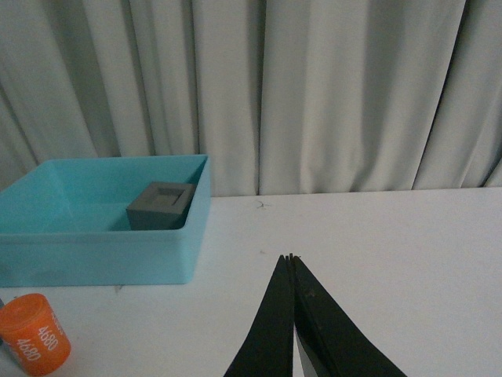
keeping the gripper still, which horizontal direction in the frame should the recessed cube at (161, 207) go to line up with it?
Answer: right
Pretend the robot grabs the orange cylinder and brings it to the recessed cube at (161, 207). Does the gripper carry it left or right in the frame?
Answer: right
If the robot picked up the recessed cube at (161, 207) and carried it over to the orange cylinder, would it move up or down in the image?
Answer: down
